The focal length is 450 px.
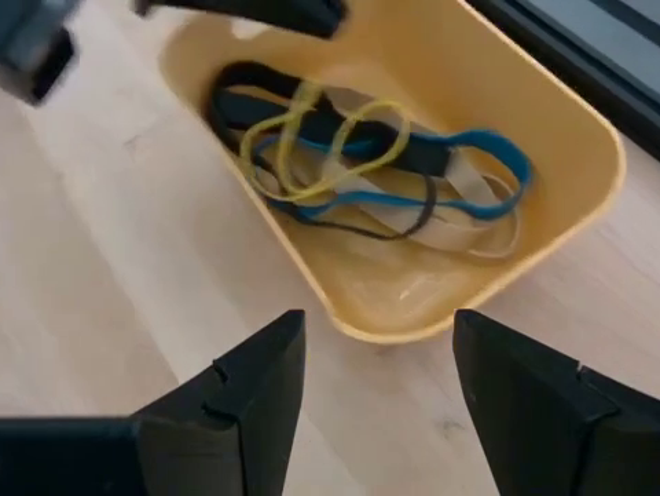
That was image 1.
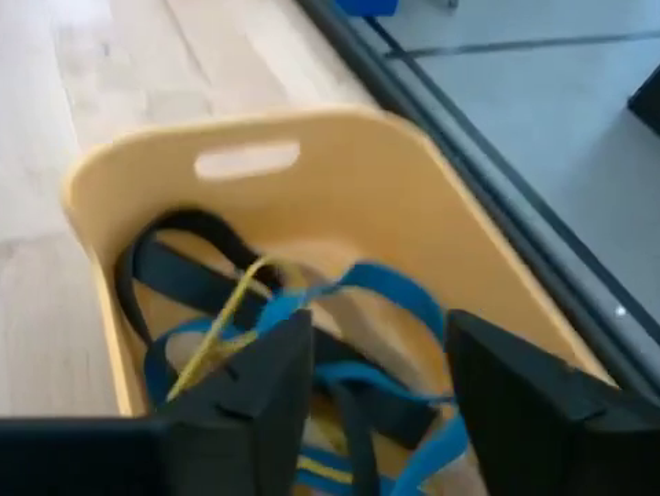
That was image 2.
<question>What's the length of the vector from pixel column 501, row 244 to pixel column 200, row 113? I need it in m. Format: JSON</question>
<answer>{"result_m": 0.221}</answer>
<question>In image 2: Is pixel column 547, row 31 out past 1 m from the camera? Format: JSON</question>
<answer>{"result": true}</answer>
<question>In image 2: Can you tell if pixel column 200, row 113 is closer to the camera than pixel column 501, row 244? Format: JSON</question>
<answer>{"result": false}</answer>
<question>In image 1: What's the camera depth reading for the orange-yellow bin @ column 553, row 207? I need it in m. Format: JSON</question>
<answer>{"result_m": 0.216}</answer>
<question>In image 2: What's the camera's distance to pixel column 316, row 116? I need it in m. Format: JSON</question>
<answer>{"result_m": 0.194}</answer>
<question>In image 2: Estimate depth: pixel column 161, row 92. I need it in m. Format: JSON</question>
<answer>{"result_m": 0.308}</answer>
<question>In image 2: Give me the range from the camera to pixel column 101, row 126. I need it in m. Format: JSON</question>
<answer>{"result_m": 0.277}</answer>
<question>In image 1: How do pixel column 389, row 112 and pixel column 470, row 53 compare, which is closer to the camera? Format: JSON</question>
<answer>{"result": "pixel column 470, row 53"}</answer>
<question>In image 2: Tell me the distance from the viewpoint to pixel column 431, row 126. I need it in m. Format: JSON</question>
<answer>{"result_m": 0.310}</answer>
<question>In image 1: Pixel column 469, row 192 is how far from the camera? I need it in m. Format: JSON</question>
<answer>{"result_m": 0.247}</answer>
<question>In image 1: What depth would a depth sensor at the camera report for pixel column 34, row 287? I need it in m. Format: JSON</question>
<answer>{"result_m": 0.269}</answer>
